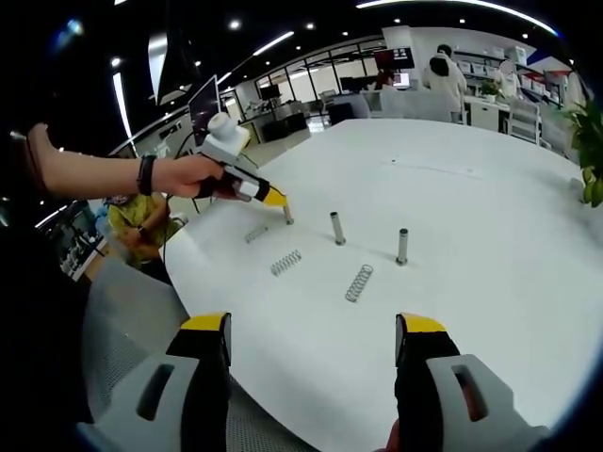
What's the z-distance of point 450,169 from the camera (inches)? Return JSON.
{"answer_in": 16}
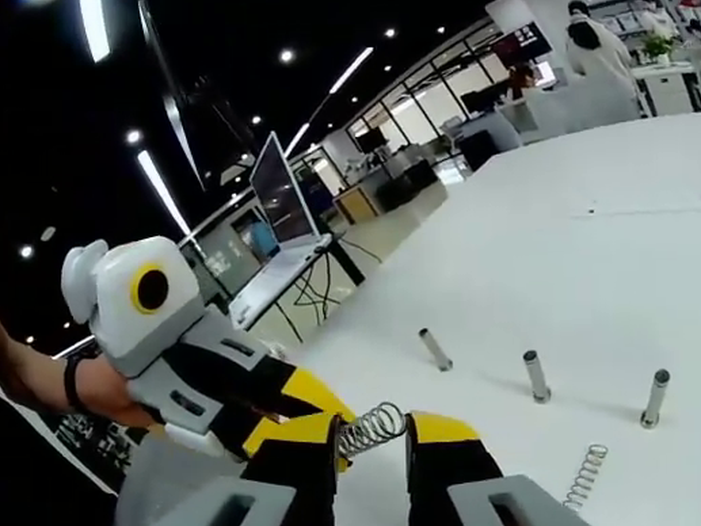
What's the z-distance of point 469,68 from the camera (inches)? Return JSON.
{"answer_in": 179}
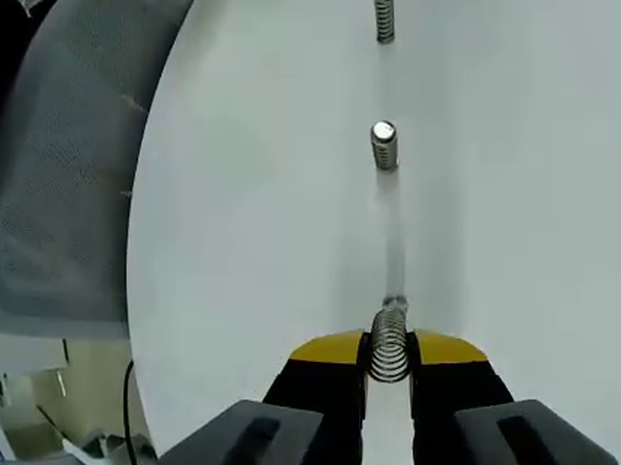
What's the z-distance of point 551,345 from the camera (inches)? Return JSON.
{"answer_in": 7}
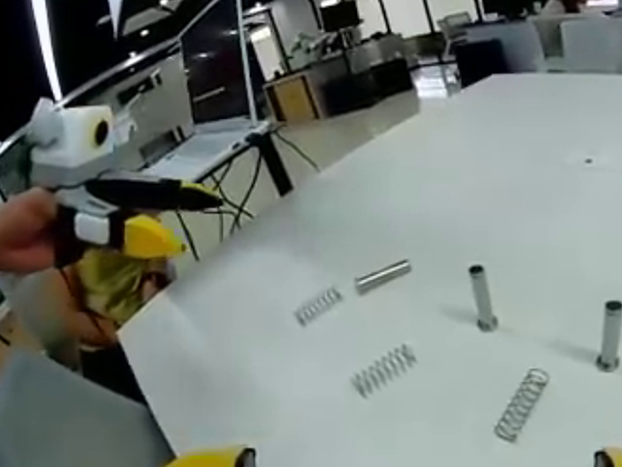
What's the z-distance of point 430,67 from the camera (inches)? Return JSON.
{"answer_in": 202}
